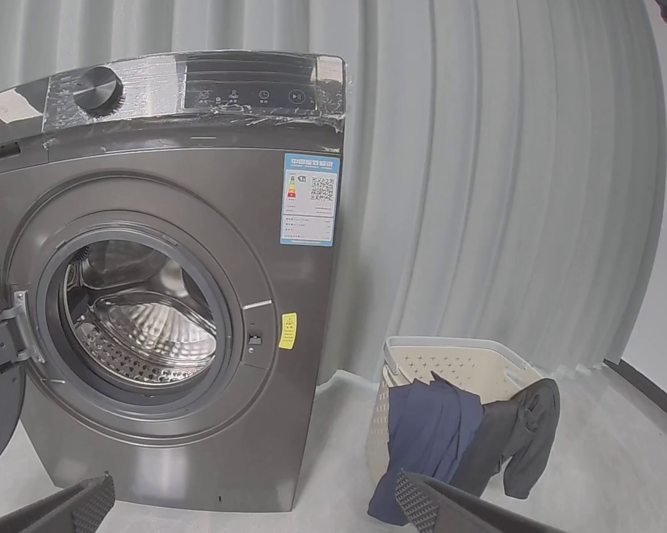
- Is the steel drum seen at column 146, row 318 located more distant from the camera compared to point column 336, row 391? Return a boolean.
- False
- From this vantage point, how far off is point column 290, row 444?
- Roughly 46.4 cm.
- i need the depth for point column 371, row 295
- Close to 107.5 cm.
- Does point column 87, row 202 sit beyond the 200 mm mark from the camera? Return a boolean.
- True
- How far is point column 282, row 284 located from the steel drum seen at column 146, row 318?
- Around 47.1 cm, point to point.
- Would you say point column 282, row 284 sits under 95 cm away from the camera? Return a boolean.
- True
